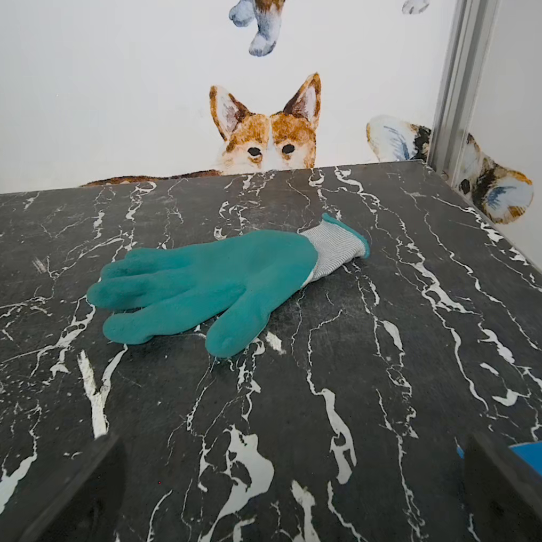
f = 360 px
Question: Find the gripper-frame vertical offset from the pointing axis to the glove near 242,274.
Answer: 2.3 inches down

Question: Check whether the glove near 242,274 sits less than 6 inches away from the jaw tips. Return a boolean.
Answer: false

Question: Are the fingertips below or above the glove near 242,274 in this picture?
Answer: below

